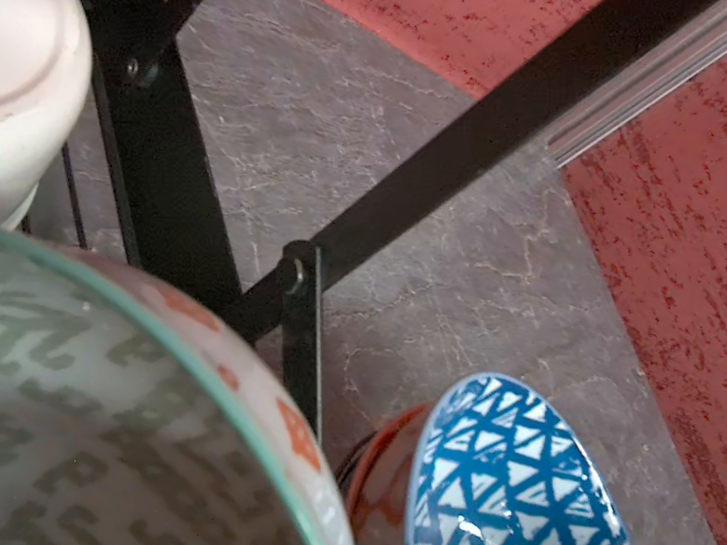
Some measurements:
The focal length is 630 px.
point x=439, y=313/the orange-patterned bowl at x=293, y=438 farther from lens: point x=439, y=313
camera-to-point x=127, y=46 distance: 21.0 cm
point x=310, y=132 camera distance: 36.1 cm
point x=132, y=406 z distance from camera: 12.7 cm
